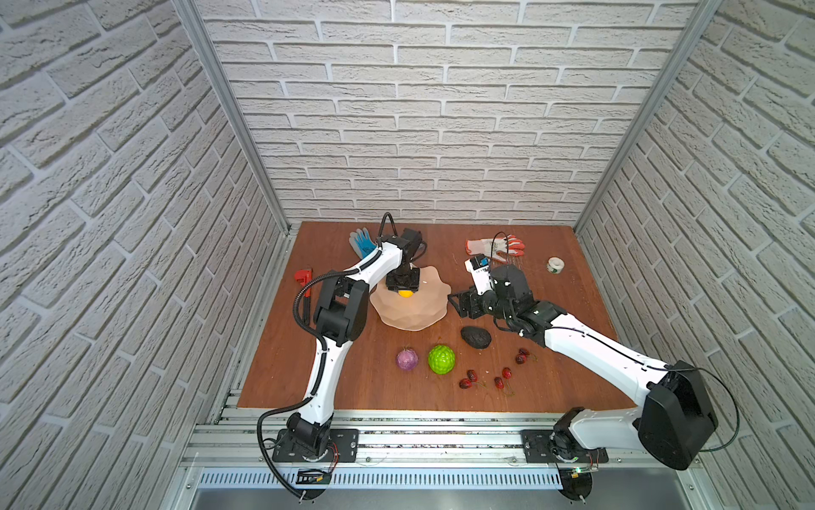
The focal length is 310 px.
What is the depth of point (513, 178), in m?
1.121
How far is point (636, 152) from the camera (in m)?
0.977
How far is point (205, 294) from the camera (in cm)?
79.9
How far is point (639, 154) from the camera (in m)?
0.960
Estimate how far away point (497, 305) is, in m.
0.691
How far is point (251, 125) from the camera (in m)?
0.955
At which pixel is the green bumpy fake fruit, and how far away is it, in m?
(441, 358), 0.832 m
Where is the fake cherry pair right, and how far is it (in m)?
(523, 353), 0.896 m
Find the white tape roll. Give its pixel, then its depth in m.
(555, 264), 1.101 m
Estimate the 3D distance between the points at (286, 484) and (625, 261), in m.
1.144
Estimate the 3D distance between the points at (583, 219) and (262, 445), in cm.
128.3
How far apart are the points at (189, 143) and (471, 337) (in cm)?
88.3
